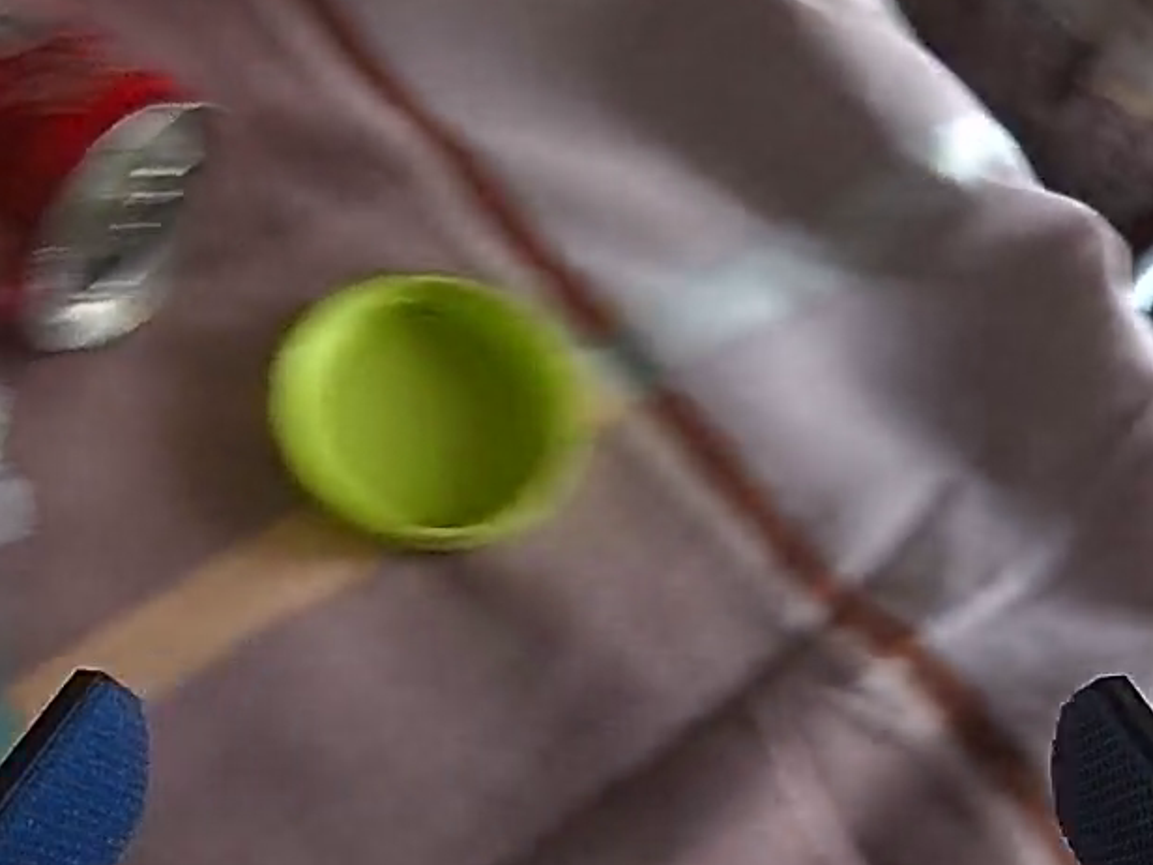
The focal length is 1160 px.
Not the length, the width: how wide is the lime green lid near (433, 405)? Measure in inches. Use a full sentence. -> The width across the lime green lid near (433, 405) works out to 2.4 in.
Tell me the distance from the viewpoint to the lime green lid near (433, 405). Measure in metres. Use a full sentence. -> The distance between the lens and the lime green lid near (433, 405) is 0.224 m.
